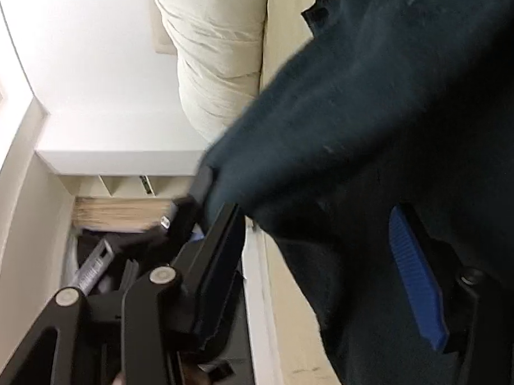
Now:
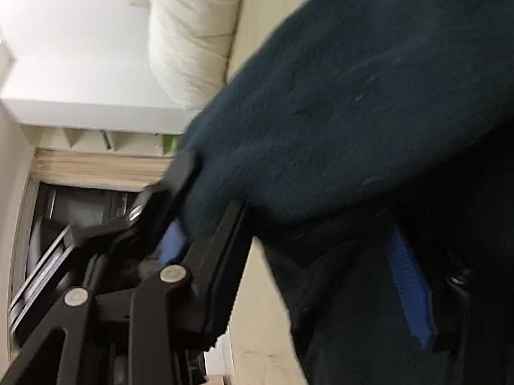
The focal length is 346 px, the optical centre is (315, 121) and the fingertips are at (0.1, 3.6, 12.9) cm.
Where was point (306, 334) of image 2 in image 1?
[334, 334]
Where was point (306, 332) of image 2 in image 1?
[334, 331]
